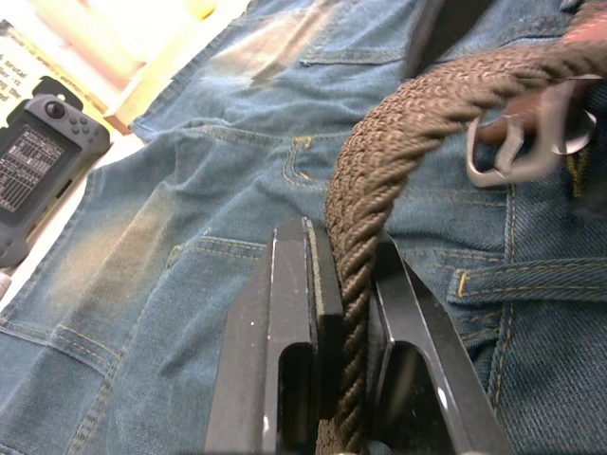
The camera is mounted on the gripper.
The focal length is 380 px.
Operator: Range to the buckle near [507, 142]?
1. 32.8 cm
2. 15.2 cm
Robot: 2
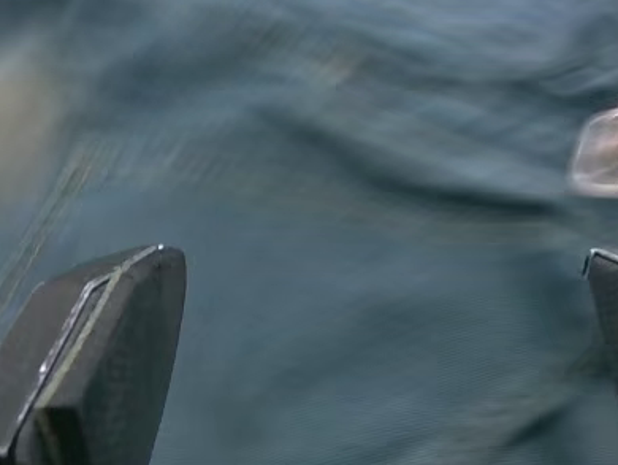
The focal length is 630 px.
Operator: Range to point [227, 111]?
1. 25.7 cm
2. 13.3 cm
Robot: 1
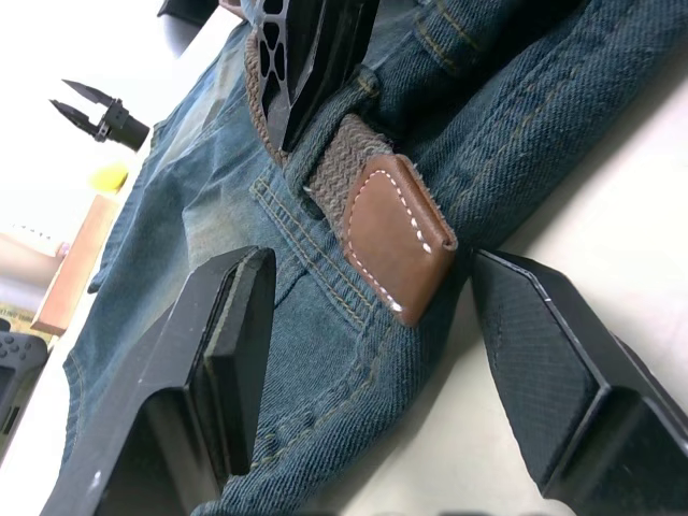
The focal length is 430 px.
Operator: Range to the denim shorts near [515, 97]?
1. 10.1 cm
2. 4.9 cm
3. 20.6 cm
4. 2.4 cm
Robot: 1
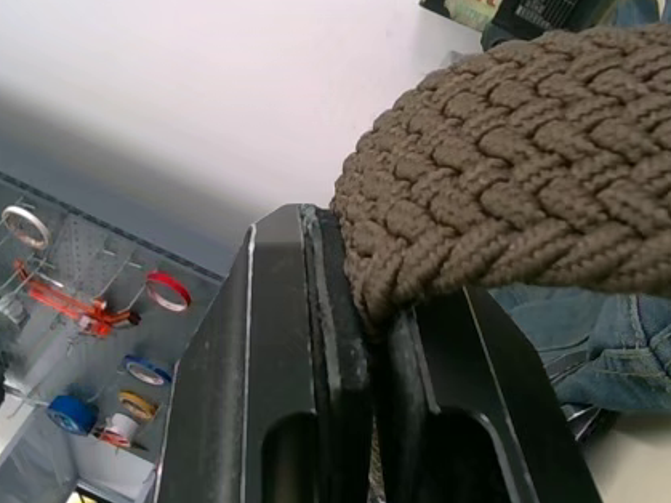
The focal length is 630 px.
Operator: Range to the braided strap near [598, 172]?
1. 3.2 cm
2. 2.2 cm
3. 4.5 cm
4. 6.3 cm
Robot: 4
